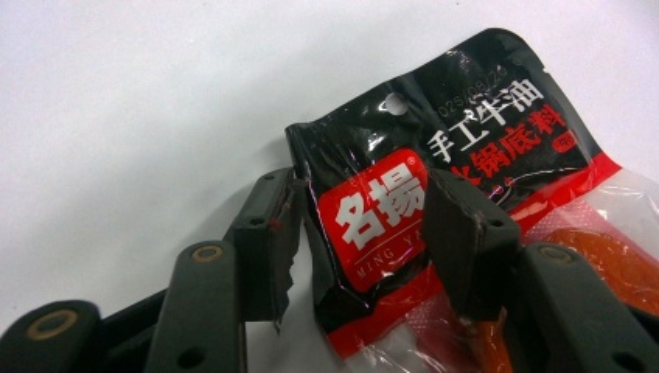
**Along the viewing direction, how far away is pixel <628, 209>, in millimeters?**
117 millimeters

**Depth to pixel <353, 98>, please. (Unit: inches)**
4.3 inches

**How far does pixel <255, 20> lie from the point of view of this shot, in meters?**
0.128 meters

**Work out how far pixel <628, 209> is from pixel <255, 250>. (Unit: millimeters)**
128 millimeters

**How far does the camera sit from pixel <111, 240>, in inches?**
4.2 inches

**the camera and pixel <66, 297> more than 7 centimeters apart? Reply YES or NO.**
YES

